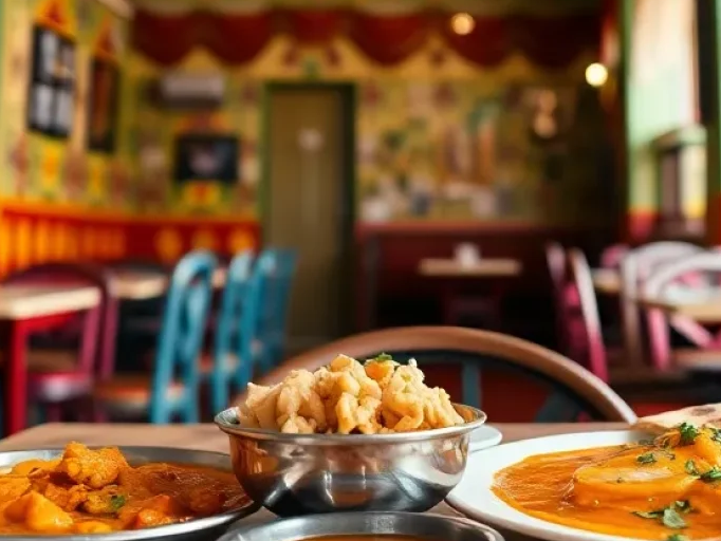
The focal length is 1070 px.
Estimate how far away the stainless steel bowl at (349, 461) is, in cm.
76.8
